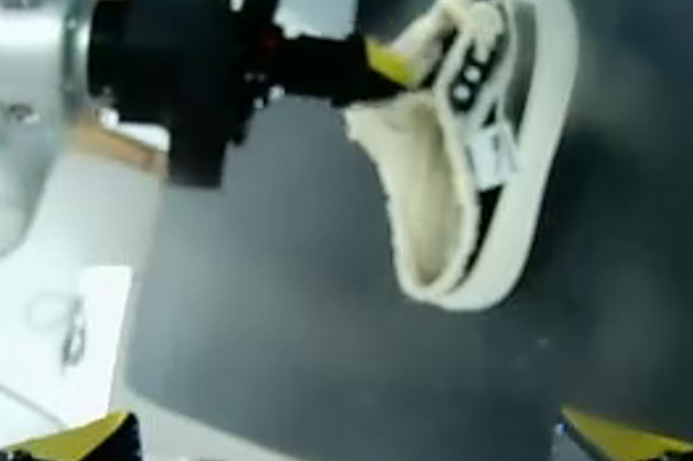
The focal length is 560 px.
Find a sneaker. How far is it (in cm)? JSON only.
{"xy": [462, 148], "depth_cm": 31.2}
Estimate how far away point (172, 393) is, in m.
0.647
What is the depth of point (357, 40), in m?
0.320
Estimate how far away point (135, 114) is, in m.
0.297
